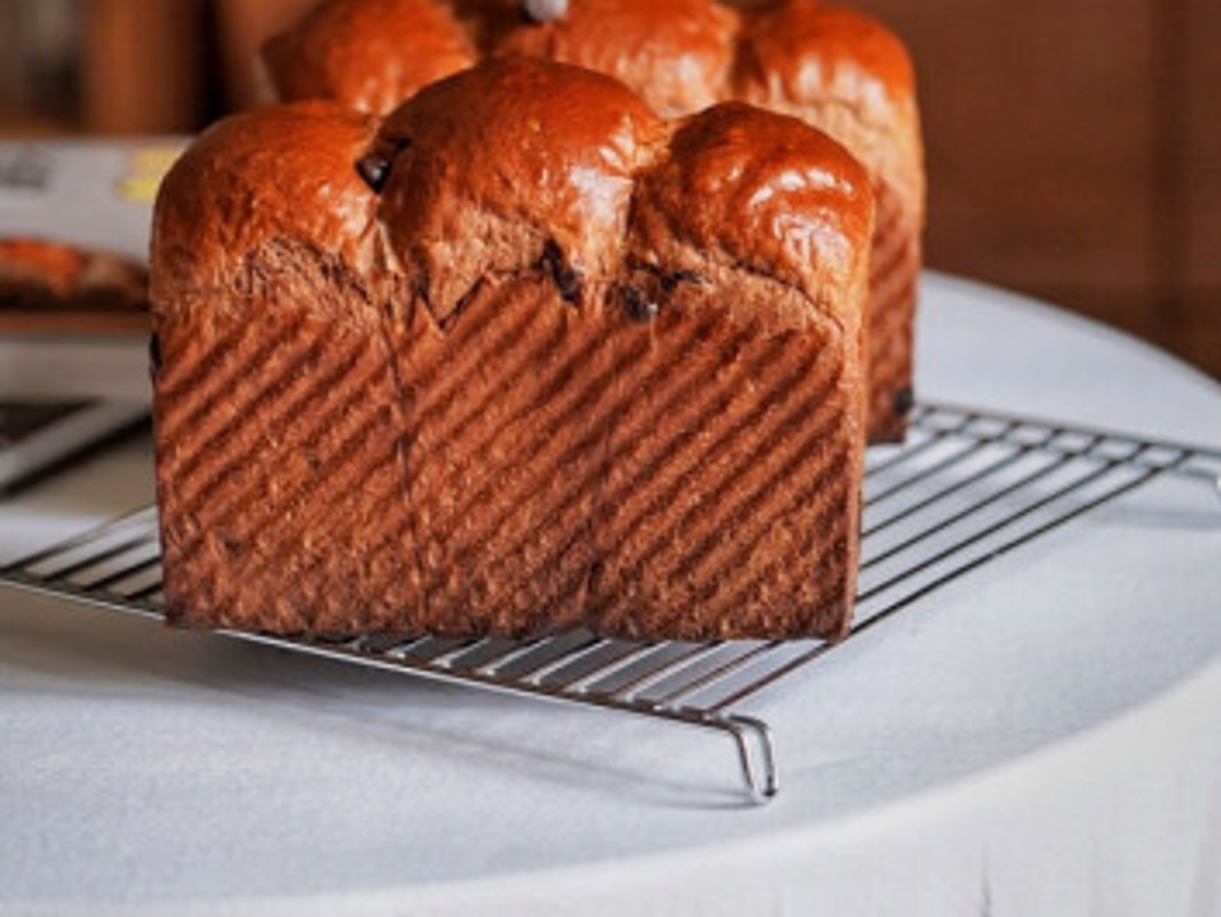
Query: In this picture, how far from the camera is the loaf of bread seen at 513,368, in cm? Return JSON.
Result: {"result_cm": 148.1}
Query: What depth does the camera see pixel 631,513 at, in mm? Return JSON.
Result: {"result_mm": 1479}
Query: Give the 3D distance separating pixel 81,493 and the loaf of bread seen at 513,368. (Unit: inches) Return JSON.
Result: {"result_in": 10.0}
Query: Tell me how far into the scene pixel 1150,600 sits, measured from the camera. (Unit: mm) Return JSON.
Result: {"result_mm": 1552}
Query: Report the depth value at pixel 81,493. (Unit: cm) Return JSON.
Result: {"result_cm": 168.2}
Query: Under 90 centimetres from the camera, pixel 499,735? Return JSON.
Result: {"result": false}
